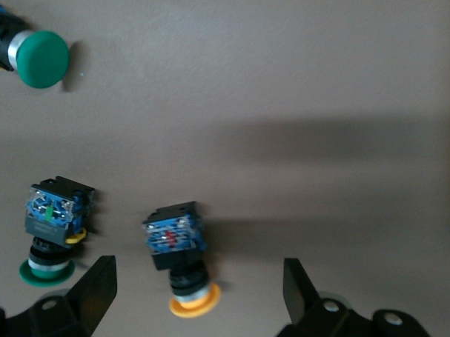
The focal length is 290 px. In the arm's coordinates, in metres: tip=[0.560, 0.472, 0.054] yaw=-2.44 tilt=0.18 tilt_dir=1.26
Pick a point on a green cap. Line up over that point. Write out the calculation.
Green cap: pixel (44, 53)
Spot straight below the gripper: (217, 222)
Offset right in the image ~ -0.106 m
Offset up in the image ~ 0.122 m
Image right, in the arm's axes = (cos(yaw), sin(yaw)) = (cos(-2.44), sin(-2.44)) = (-0.764, -0.645)
Image up, in the arm's axes = (-sin(yaw), cos(yaw)) = (0.645, -0.764)
Move = offset right * image right + offset up * image up = -0.106 * (-0.764, -0.645) + 0.122 * (0.645, -0.764) = (0.160, -0.025) m
Target = tip + move = (0.560, 0.472) + (0.160, -0.025) = (0.720, 0.447) m
Length of the move = sqrt(0.160**2 + (-0.025)**2) = 0.162 m
Lined up already (within 0.02 m)? 0.162 >= 0.02, so no
